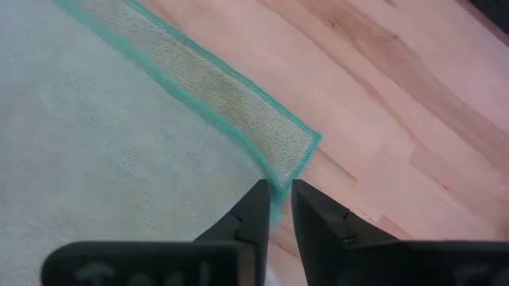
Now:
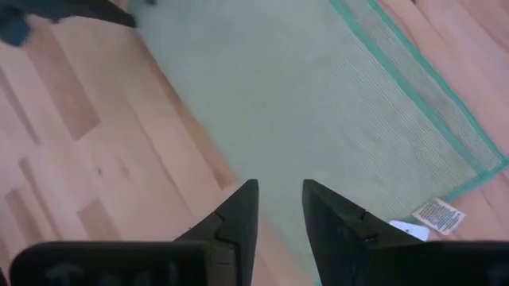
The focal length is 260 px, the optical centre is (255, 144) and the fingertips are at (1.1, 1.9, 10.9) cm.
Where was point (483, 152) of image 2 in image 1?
[290, 133]
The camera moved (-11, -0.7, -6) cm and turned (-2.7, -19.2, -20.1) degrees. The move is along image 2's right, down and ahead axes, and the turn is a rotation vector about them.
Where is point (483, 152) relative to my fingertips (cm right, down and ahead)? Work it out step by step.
Same point in image 1: (290, 133)
Lens distortion: small
With the camera's turn undone = (290, 133) rotated by (2.7, 19.2, 20.1) degrees = (389, 150)
Disparity in x = 389 - 483 = -94 px
Pixels from centre = 389 - 255 = 134 px
Depth = (focal length × move right - pixels from centre × move ahead) / disparity = (260 × (-11) - 134 × (-6)) / (-94) = (-2860 - (-804)) / (-94) = -2056 / (-94) = 21.9 cm
Right of the camera ≈ 19.5 cm
Down from the camera ≈ 0.6 cm
From the fingertips = (right, down, depth) - fingertips = (19.5, 0.6, 21.9) - (1.1, 1.9, 10.9) = (18.4, -1.3, 11.0) cm
Would closing now pinch that exact spot? no
